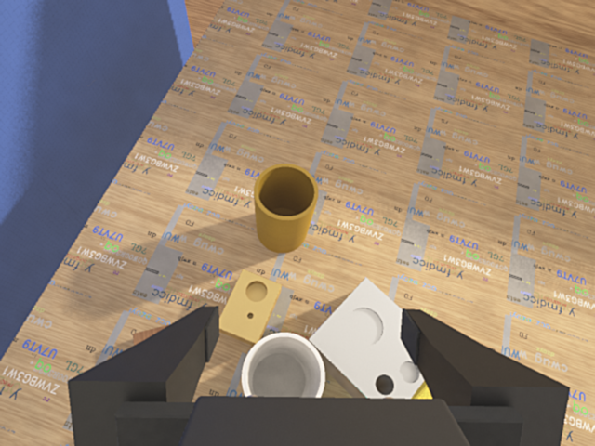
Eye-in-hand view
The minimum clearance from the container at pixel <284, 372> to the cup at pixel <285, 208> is 0.12 metres.
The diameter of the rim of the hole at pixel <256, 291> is 0.03 metres.
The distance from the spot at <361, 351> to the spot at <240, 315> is 0.15 metres.
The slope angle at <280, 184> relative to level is 89°.
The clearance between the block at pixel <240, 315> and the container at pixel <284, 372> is 0.01 metres.
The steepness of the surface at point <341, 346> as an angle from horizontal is 0°.
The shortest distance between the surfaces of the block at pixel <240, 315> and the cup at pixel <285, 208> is 0.05 metres.
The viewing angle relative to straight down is 25°.
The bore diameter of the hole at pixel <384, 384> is 0.02 metres.
